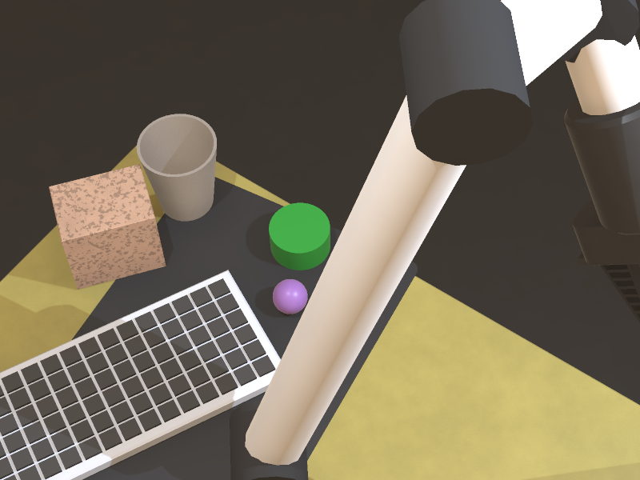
The camera is separated from the keyboard at 133,383 by 1.150 m.
The estimated depth of the cap at 300,236 from the camera is 1.220 m.
The image puts the box at 107,226 at a depth of 1.166 m.
When point 389,22 and point 93,184 are compared by distance to the camera, the closer is point 93,184.
From point 200,384 to the keyboard at 133,383 it is 0.061 m.
